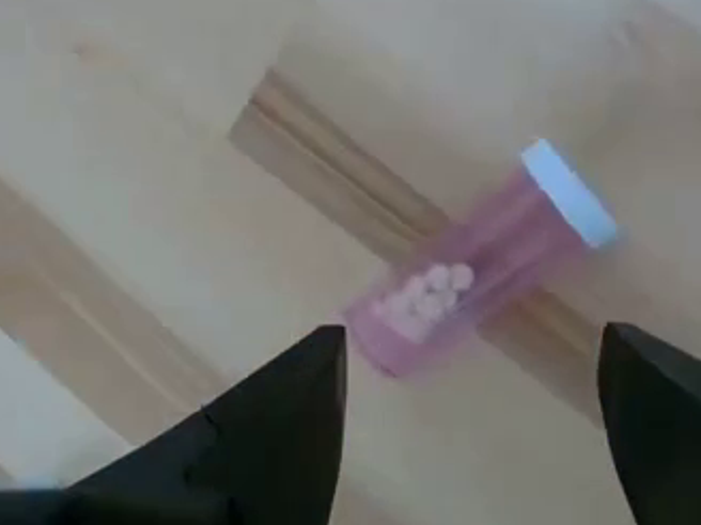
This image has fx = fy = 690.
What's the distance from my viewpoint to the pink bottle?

Approximately 173 mm.

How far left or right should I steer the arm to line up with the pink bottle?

Right by 6 mm.

